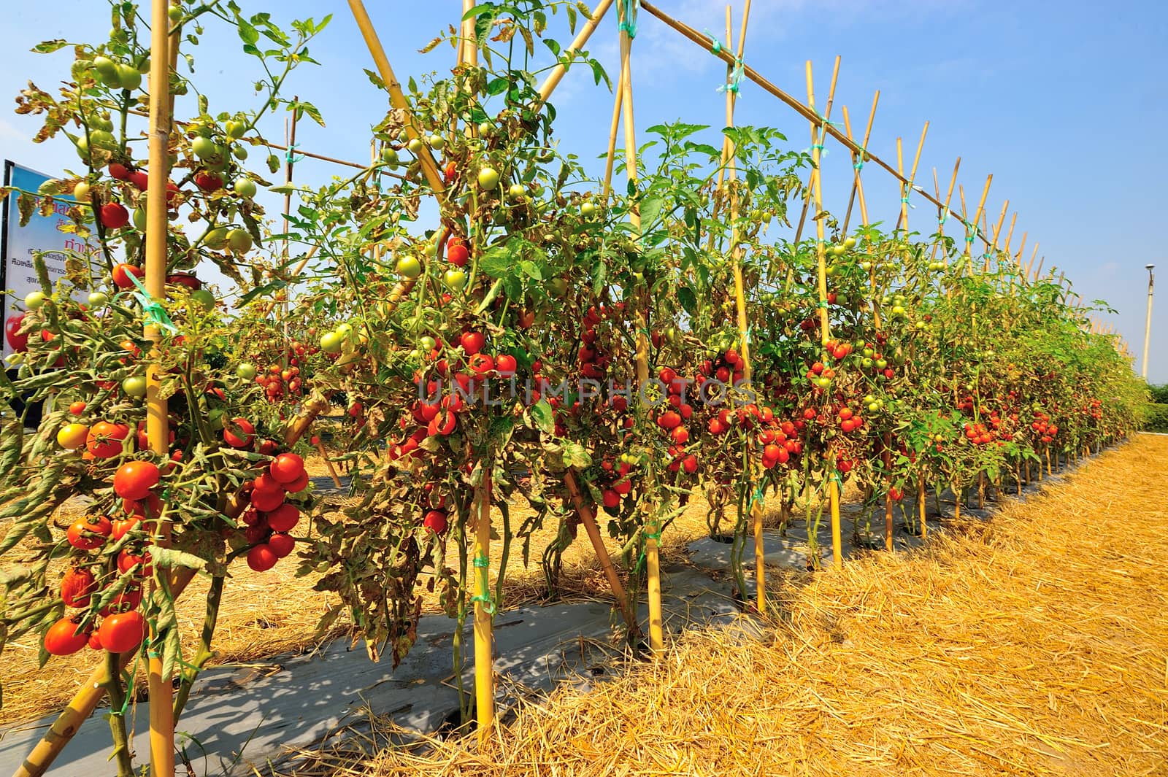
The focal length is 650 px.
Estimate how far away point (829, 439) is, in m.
2.531
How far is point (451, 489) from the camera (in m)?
1.827
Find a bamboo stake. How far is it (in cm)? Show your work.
Location: (821, 311)
Edge pixels: (807, 63), (839, 567)
Size in pixels = sqrt((839 - 807)^2 + (567 - 63)^2) = 505 px
True size ≈ 195.0 cm
Depth = focal length * true size / size in pixels = 650 * 195.0 / 505 = 251.0 cm
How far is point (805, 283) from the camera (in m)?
2.613
